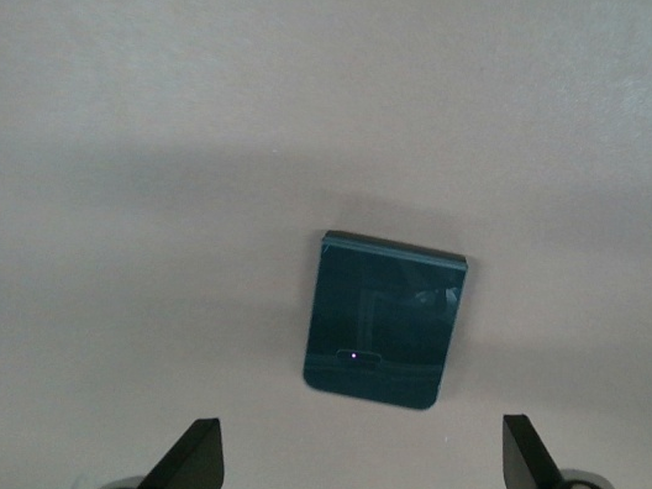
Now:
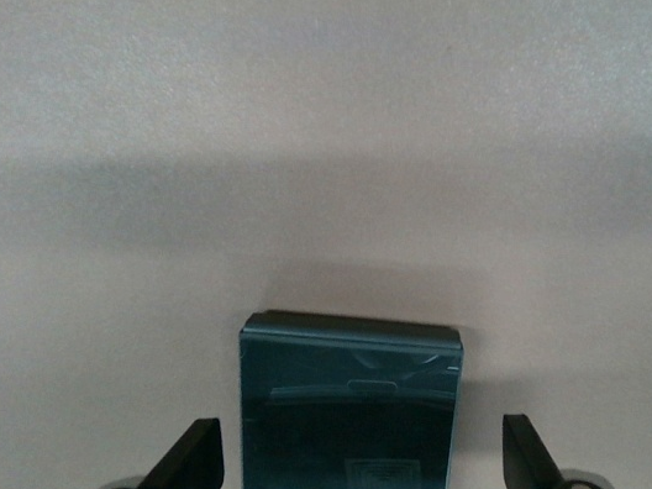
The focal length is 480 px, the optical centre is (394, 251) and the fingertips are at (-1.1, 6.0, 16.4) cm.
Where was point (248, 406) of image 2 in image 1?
[320, 292]
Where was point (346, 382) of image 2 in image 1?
[388, 282]
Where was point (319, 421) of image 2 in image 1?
[365, 308]
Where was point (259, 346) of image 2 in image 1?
[335, 250]
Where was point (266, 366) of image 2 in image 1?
[336, 264]
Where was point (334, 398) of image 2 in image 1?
[378, 292]
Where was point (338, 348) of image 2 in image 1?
[386, 256]
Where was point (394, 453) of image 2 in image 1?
[412, 339]
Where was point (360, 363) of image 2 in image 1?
[399, 270]
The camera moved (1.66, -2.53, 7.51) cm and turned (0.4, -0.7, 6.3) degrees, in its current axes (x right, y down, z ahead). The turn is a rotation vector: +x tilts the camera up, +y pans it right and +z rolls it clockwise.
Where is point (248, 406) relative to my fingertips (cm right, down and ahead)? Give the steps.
In image 1: (320, 292)
Lens distortion: small
With the camera's turn undone = (320, 292) rotated by (-0.4, 0.7, -6.3) degrees = (331, 303)
Shift in y = 303 - 406 = -103 px
Pixels from centre = 303 - 251 = 52 px
Depth = (focal length * move down - pixels from centre * move ahead) / shift = (480 * (-2.53) - 52 * 7.51) / (-103) = (-1214.4 - 390.52) / (-103) = -1604.92 / (-103) = 15.6 cm
Right of the camera = (x - centre x) * depth / focal length = (248 - 394) * 15.6 / 480 = -4.7 cm
Down from the camera = (y - centre y) * depth / focal length = (406 - 251) * 15.6 / 480 = 5.0 cm
From the fingertips = (right, down, depth) - fingertips = (-4.7, 5.0, 15.6) - (-1.1, 6.0, 16.4) = (-3.6, -1.0, -0.8) cm
If I closed now, would that point be between the fingertips? maybe
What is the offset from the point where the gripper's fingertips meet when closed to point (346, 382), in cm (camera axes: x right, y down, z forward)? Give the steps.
In image 1: (388, 282)
Lens distortion: small
With the camera's turn undone = (388, 282) rotated by (-0.4, 0.7, -6.3) degrees = (397, 286)
Shift in y = 286 - 382 = -96 px
Pixels from centre = 286 - 251 = 35 px
Depth = (focal length * move down - pixels from centre * move ahead) / shift = (480 * (-2.53) - 35 * 7.51) / (-96) = (-1214.4 - 262.85) / (-96) = -1477.25 / (-96) = 15.4 cm
Right of the camera = (x - centre x) * depth / focal length = (346 - 394) * 15.4 / 480 = -1.5 cm
Down from the camera = (y - centre y) * depth / focal length = (382 - 251) * 15.4 / 480 = 4.2 cm
From the fingertips = (right, down, depth) - fingertips = (-1.5, 4.2, 15.4) - (-1.1, 6.0, 16.4) = (-0.4, -1.8, -1.0) cm
If I closed now, would that point be between the fingertips? no
